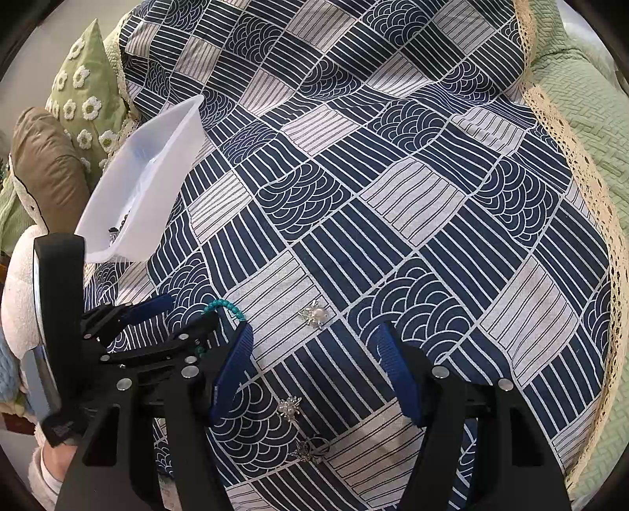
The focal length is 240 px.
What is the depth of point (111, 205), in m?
0.300
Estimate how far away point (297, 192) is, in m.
0.226
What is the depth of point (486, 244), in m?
0.157
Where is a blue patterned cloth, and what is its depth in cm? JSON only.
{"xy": [376, 171], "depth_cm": 21.2}
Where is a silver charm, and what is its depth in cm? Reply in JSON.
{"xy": [315, 315], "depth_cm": 17.7}
